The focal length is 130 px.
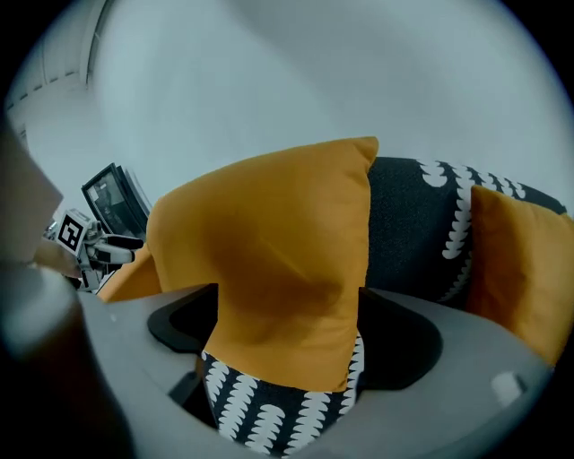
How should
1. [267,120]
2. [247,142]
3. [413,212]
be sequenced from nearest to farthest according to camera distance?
[413,212], [267,120], [247,142]

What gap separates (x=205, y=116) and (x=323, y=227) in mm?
396

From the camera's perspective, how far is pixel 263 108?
0.215 metres

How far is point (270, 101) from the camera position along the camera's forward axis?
202mm

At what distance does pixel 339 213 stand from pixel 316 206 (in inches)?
0.86

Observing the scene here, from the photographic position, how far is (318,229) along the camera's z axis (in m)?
0.110

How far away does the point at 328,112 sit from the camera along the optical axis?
0.185m

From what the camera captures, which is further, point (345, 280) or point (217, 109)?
point (217, 109)

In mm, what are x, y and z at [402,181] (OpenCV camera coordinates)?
(162, -63, 153)

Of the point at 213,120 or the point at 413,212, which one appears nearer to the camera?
the point at 413,212

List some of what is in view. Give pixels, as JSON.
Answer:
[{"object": "pillow", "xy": [277, 260]}]

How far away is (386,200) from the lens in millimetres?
162

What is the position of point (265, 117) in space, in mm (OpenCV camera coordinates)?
(-44, -214, 226)

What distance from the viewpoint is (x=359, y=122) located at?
6.93 inches

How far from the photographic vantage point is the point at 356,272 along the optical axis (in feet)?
0.423

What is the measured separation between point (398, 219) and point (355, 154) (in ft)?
0.387

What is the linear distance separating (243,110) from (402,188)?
32.5 cm

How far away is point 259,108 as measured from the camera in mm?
216
